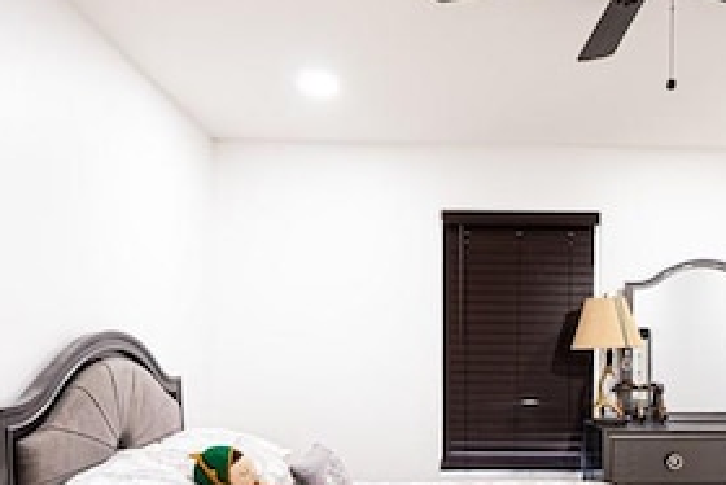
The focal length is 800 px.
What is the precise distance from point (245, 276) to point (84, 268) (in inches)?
68.2

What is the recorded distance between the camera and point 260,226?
4663 millimetres

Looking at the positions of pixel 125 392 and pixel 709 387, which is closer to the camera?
pixel 125 392

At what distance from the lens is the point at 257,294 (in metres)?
4.62

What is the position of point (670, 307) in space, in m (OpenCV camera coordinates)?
(1.80, 0.37, 4.46)

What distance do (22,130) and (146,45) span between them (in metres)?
0.88

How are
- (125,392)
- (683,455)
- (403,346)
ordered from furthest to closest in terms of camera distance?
(403,346) > (683,455) > (125,392)

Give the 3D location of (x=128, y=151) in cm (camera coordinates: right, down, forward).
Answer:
(-89, -33, 341)

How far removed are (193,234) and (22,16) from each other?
1.77 m

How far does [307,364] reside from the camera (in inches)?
179

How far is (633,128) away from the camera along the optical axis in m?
4.12

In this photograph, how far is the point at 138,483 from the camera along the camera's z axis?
7.38 feet

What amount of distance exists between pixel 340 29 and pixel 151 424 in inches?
63.0

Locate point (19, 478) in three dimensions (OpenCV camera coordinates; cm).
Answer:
(-89, 63, 220)

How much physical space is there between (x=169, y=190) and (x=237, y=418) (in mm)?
1375

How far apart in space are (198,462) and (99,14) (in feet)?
5.14

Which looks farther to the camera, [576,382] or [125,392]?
[576,382]

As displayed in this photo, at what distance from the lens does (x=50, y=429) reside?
2.36 meters

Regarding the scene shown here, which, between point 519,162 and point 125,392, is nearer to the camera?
point 125,392

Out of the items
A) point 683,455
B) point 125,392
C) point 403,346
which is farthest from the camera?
point 403,346

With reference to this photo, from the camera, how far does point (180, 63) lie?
138 inches

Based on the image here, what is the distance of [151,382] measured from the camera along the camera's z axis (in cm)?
323

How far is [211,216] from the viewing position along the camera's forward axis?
15.3ft
